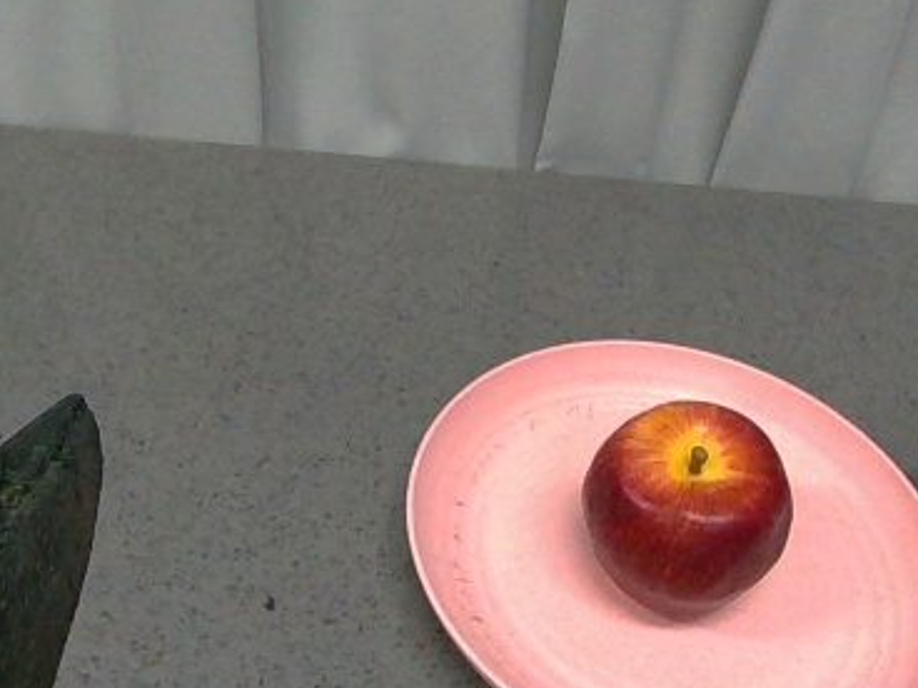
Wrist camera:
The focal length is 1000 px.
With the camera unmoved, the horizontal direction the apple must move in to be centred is left.
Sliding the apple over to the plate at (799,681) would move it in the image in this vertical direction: down.
